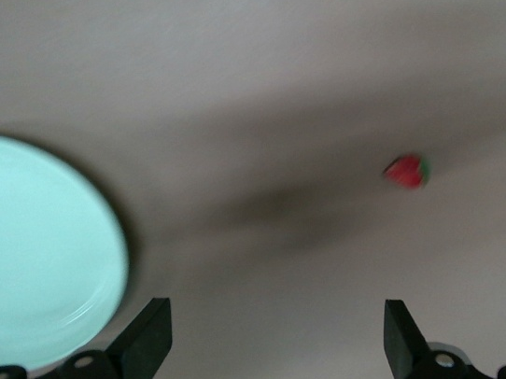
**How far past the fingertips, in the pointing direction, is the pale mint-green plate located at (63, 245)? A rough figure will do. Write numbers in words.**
thirteen centimetres

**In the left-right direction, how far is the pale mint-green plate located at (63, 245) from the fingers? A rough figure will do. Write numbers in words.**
left nineteen centimetres

